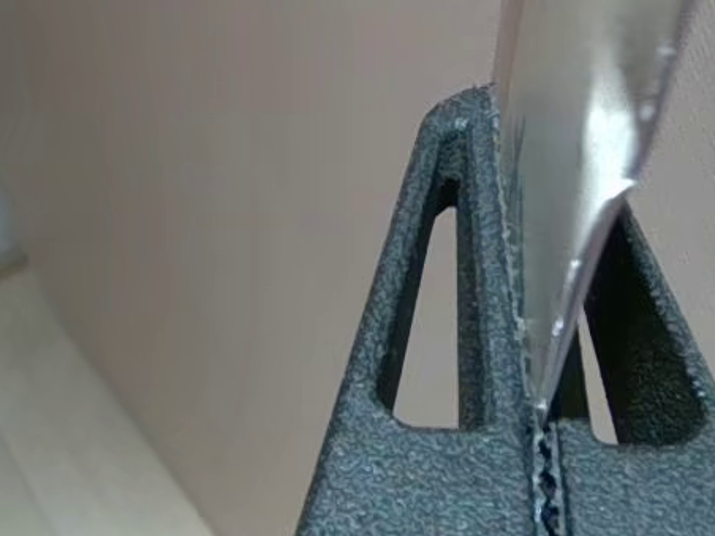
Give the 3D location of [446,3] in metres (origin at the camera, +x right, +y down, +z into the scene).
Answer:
(0.022, -0.065, 0.245)

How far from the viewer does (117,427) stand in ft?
3.813

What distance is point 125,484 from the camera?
1119mm

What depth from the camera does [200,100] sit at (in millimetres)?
433

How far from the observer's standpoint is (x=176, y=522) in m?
1.086

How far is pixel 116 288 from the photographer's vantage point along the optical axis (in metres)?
0.839

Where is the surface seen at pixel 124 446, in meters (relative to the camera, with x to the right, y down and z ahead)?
(-0.255, 0.193, 1.147)

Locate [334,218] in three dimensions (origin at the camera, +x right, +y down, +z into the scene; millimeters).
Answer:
(-9, -19, 378)

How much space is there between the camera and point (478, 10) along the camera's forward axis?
0.775 feet

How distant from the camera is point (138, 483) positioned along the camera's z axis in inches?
44.03

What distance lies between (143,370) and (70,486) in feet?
0.888

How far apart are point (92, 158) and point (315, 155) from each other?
1.100 ft

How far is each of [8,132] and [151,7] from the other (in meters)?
0.507

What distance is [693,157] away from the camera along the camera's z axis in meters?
0.200

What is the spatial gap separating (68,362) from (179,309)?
23.28 inches

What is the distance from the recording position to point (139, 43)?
0.460 m

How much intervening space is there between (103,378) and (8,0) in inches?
24.32
